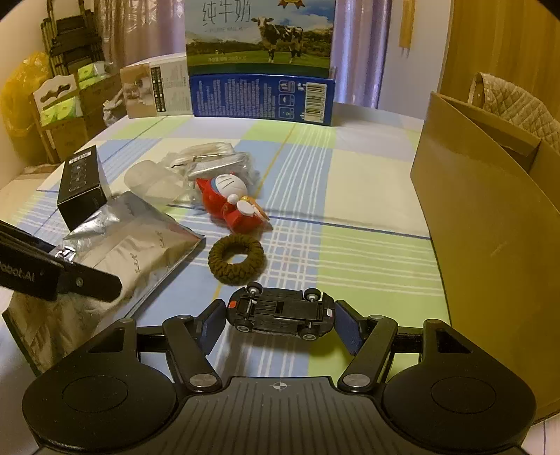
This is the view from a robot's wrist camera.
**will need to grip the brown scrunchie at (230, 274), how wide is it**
0.046 m.

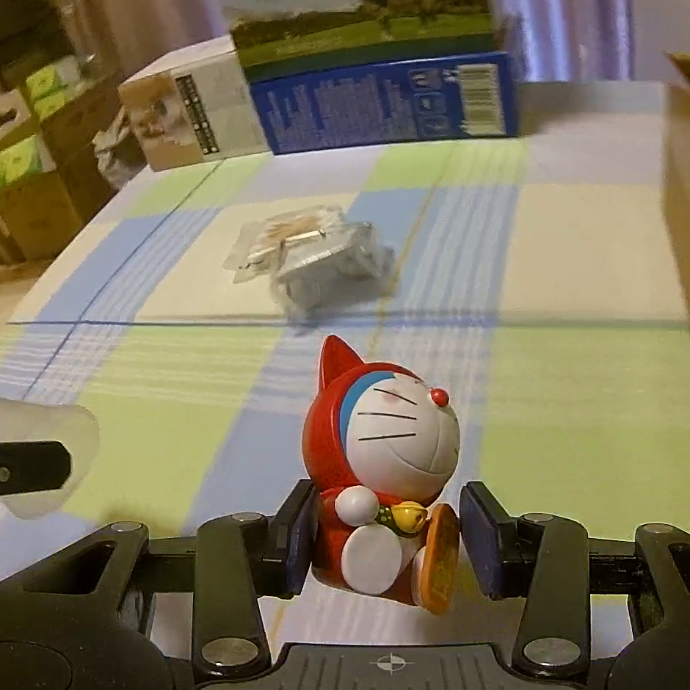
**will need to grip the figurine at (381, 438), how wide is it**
0.035 m.

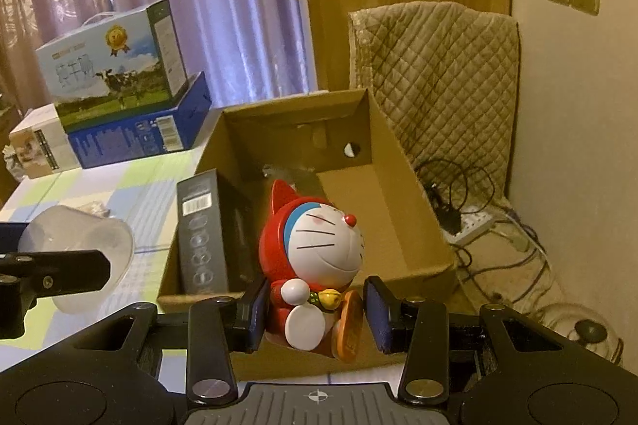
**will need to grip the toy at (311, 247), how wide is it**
0.035 m.

